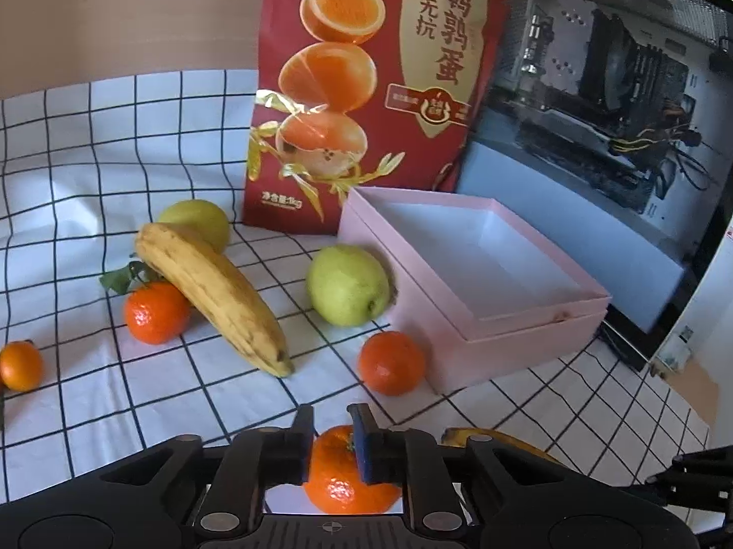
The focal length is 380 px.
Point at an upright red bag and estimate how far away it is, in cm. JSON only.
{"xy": [360, 105], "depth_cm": 30.8}
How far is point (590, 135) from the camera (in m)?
0.323
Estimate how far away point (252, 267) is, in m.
0.328
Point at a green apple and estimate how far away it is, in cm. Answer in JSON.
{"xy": [347, 285], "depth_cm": 25.4}
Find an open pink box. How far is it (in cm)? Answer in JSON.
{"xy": [521, 337], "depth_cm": 23.6}
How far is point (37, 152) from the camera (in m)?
0.255
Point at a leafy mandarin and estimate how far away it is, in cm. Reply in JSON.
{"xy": [156, 312], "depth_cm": 22.3}
